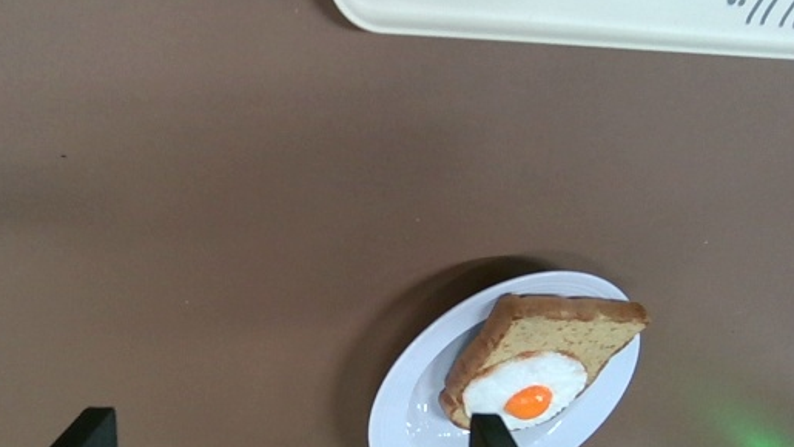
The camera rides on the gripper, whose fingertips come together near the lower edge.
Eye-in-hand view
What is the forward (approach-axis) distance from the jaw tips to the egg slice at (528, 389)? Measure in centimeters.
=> Approx. 25.0 centimeters
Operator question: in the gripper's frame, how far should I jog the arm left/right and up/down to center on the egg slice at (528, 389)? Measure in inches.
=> Right by 5.8 inches, down by 3.1 inches
